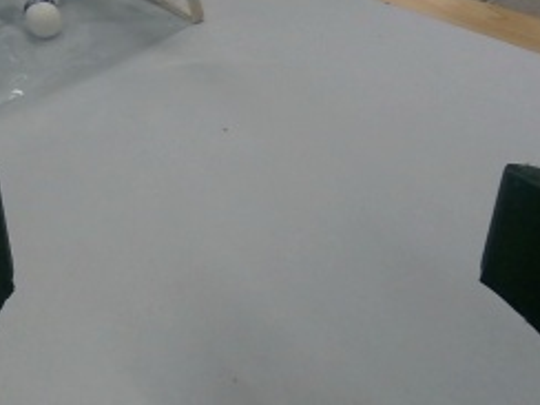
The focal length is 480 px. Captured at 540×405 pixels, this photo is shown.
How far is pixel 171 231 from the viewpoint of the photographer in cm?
22.5

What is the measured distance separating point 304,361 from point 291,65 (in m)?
0.209

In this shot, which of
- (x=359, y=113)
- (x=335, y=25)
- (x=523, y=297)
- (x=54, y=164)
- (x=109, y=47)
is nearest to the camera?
(x=523, y=297)

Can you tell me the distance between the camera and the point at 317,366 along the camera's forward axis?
0.185 m

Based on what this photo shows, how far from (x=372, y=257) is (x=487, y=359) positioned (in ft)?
0.189

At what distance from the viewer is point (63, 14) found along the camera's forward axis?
371mm

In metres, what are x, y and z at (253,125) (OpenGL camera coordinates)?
(-0.010, 0.045, -0.282)

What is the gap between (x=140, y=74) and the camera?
316 mm

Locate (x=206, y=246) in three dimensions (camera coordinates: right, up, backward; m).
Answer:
(-0.029, -0.020, -0.220)

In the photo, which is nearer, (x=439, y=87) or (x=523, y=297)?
(x=523, y=297)

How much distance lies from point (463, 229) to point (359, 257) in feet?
0.174

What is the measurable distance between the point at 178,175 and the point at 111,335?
3.69 inches

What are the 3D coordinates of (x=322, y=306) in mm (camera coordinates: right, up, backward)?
(21, -43, -203)

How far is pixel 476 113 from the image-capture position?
29.6 cm

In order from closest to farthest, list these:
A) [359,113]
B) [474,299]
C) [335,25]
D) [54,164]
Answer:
[474,299]
[54,164]
[359,113]
[335,25]

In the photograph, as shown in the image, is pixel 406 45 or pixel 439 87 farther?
pixel 406 45

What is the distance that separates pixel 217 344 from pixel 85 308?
0.190 ft

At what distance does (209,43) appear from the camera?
345mm

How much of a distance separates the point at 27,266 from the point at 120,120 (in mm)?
110

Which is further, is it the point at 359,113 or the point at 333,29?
the point at 333,29

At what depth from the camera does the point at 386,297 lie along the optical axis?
0.680ft

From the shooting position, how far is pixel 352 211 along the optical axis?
23.9cm

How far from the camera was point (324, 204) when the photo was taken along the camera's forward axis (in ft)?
0.792
